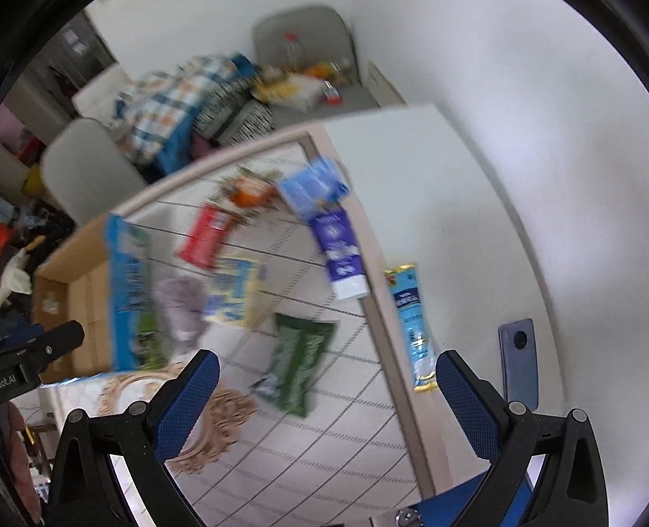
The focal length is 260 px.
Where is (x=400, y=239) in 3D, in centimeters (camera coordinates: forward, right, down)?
(36.9, 11.1, -3.6)

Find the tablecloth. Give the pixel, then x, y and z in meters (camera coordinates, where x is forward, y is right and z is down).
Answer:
(312,454), at (0.283, -0.017, 0.260)

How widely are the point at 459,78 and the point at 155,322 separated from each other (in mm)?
739

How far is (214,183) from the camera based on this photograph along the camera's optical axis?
0.42m

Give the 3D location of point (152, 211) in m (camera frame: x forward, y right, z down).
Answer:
(0.423, -0.337, -0.106)

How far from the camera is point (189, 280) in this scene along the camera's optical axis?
1.219ft

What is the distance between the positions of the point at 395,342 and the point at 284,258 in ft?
0.64

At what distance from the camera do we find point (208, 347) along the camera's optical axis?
338 mm

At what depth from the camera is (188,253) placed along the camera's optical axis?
0.36 meters

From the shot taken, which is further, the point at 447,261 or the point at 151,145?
the point at 151,145

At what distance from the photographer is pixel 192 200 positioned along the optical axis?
41.9 cm

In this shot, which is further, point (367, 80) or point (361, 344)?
point (367, 80)

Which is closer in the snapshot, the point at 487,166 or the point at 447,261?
the point at 447,261

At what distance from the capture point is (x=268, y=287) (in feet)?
1.18

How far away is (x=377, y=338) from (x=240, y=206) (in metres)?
0.28

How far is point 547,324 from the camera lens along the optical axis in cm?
31.1

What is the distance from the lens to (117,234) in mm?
308

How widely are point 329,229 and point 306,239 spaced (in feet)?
0.12
